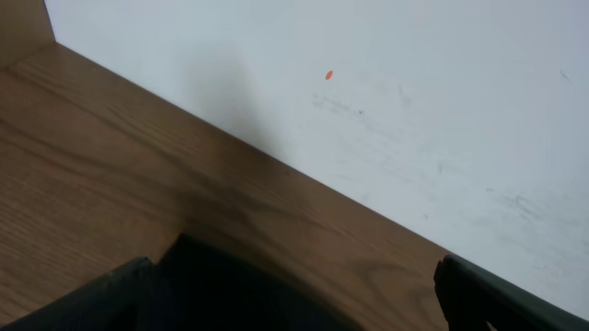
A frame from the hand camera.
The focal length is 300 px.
### Could you work out the distance between the spot at (x=3, y=177) and the spot at (x=560, y=165)? Measure in m.
0.585 meters

### Camera distance of the spot at (x=3, y=177)? Measure in m.
0.307 meters

### Checking: how far is the spot at (x=544, y=42) from my camera right now? Measure in m.
0.245 meters

### does the camera sit more than 0.8 meters from the spot at (x=279, y=159)
True or false?
False

### Which one is closer to the lens, the spot at (x=410, y=314) or the spot at (x=559, y=189), in this image?
The spot at (x=559, y=189)

### In this picture, how far from the camera is the spot at (x=278, y=94)? Measure in m.
0.368 meters

### From where this photo was taken, how far away is the spot at (x=560, y=165)? Measure in m.
0.316 meters

